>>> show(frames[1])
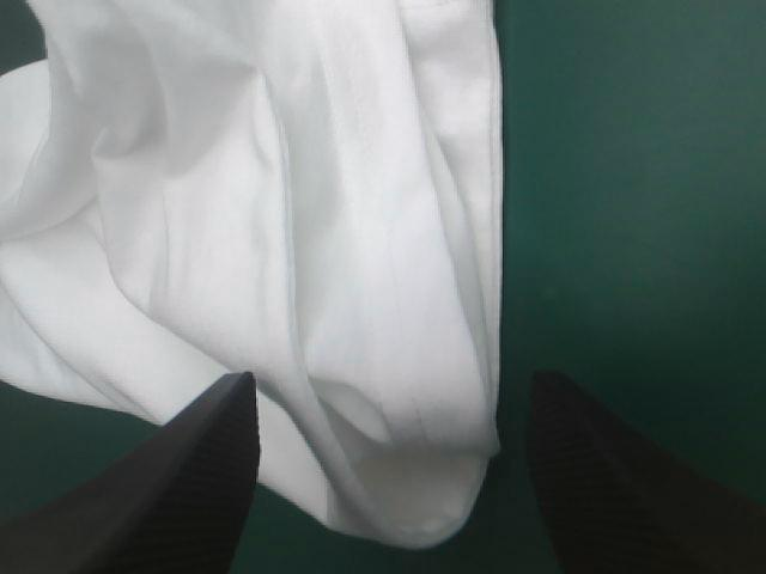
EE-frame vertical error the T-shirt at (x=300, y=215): Up 3 centimeters.
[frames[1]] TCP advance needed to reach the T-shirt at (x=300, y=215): 4 centimeters.
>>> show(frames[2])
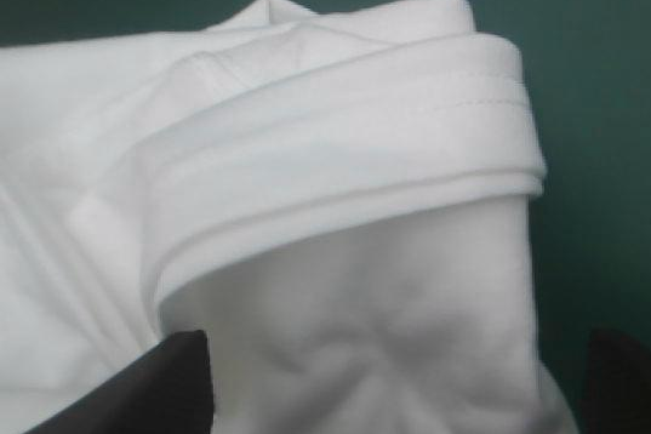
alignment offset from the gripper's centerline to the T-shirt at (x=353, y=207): Left 1 centimeter, up 3 centimeters.
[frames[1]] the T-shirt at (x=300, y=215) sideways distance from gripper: Left 2 centimeters.
